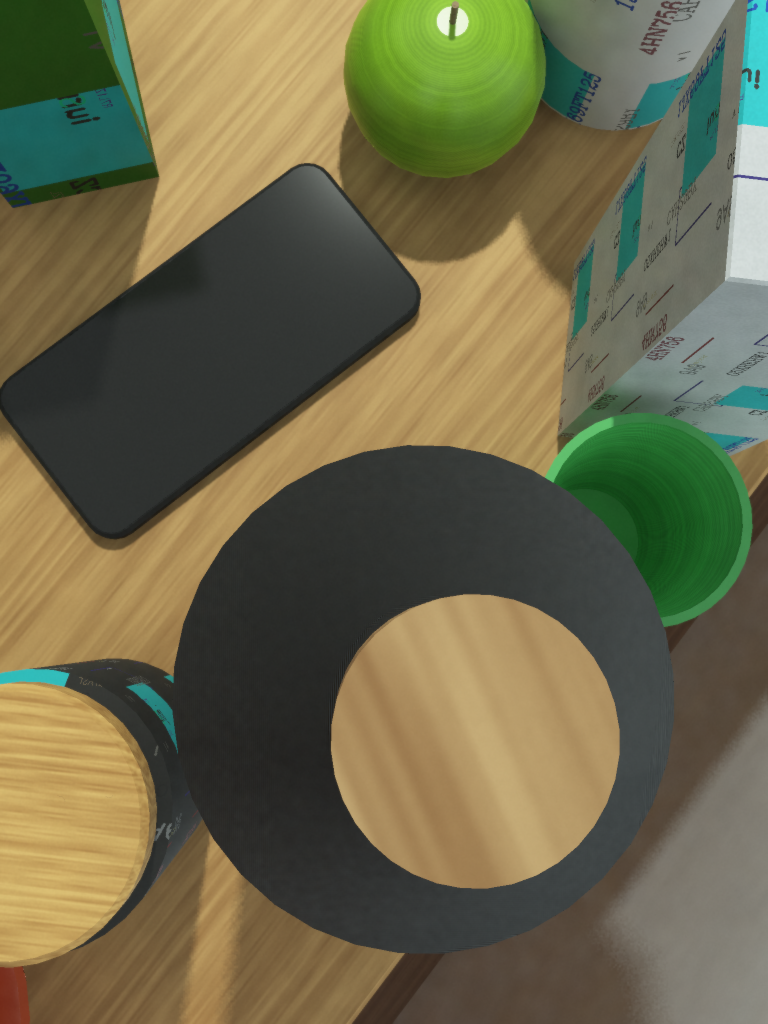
(1) From where the camera is, is the point at (x=761, y=521) the more distant one compared to the bottle located at (x=427, y=703)? (yes/no)
Solution: yes
(2) From where the camera is, is the point at (x=564, y=771) the more distant one compared to the cup located at (x=664, y=505)? (yes/no)
Solution: no
(3) From where the camera is, is the point at (x=727, y=245) the more distant one compared to the phone located at (x=209, y=350)? (yes/no)
Solution: no
(4) From where the camera is, is the point at (x=507, y=222) the more distant one compared to the point at (x=598, y=977)? (yes/no)
Solution: no
(5) Give the 3D distance separating the phone located at (x=209, y=350) and the point at (x=594, y=105). [inches] Number only.
Solution: 7.0
